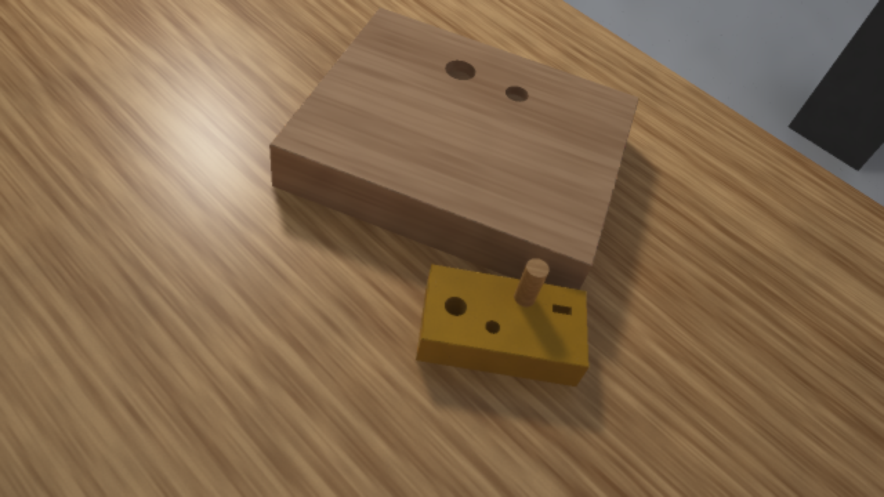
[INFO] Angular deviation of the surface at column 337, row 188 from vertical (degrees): 0 degrees
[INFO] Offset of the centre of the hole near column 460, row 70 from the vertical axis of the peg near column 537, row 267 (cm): 15 cm
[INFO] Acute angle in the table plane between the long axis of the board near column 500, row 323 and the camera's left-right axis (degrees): 6 degrees
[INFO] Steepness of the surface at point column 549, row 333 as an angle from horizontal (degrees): 0 degrees
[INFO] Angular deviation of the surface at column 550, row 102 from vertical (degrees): 90 degrees
